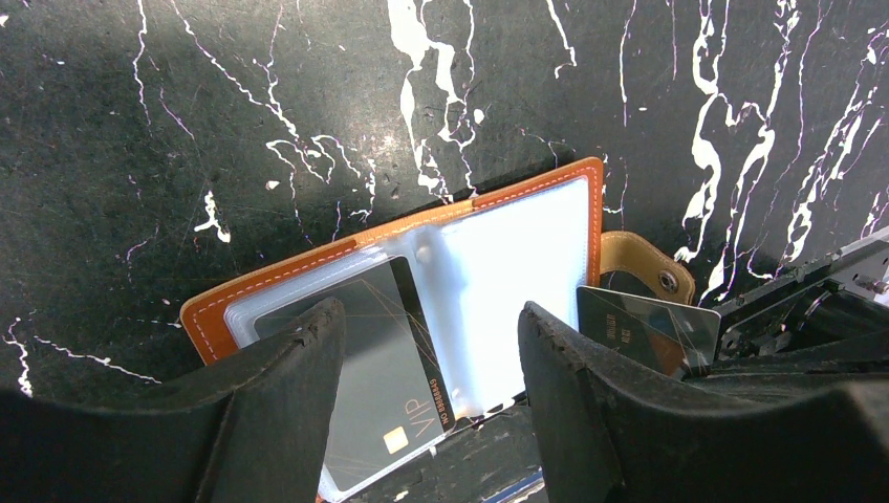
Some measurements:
If I nudge the black card near (x=662, y=332) horizontally to decrease its separation from the gripper, does it move left or right? left
If horizontal pixel positions are counted from the image's left edge, is the black card near (x=662, y=332)'s value smaller or larger than the gripper's? larger
